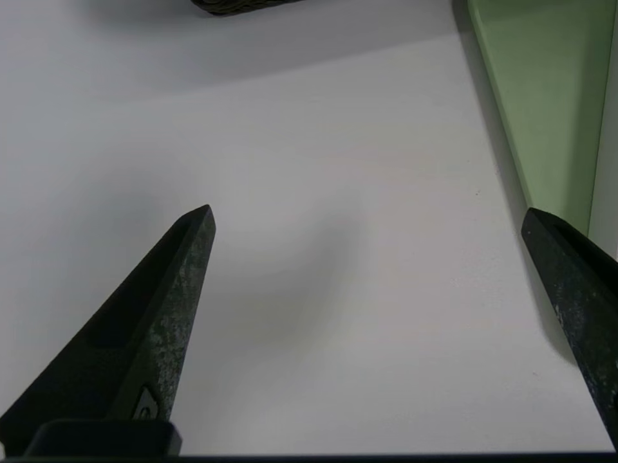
how far the spot at pixel (247, 39) from the spot at pixel (514, 148)
Give it in mm.

Approx. 184 millimeters.

Give me the depth of the spot at pixel (514, 148). Give it in mm.

Approx. 231 millimeters.

What's the depth to the spot at pixel (268, 343), in mm?

Approx. 236 millimeters.

I need to know: is the spot at pixel (262, 387) nearer the camera than the spot at pixel (247, 39) is?

Yes.

What's the length of the vector from the spot at pixel (33, 354) to the spot at pixel (262, 387), in mm?

Approx. 139 millimeters.

does the spot at pixel (438, 24) sit further than 100 millimeters away from the lens

Yes.

Tell me how far into the scene the spot at pixel (279, 261) sits, measured from the camera. Give it in mm.

Approx. 245 millimeters.

Estimate the camera's range to the spot at pixel (33, 354). Give it in mm.

Approx. 253 millimeters.

